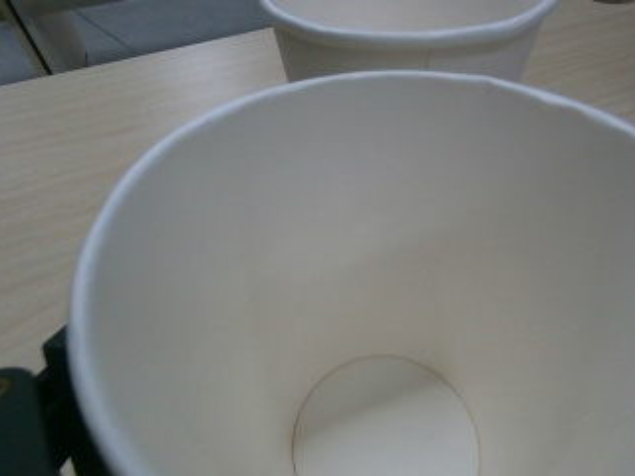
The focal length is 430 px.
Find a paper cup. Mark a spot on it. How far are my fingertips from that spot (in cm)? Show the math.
Where the fingertips would meet: at (383, 266), depth: about 11.4 cm
Paper cup: at (471, 36), depth: about 9.6 cm
Ahead = object depth - fingertip depth = 9.6 - 11.4 = -1.8 cm
Right of the fingertips: about 1.8 cm
Down from the fingertips: about -5.3 cm
Distance = sqrt(ahead^2 + right^2 + down^2) = sqrt((-1.8)^2 + 1.8^2 + (-5.3)^2) = 5.9 cm
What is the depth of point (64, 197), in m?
0.23
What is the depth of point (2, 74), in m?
1.79
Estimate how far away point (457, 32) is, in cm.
9.4
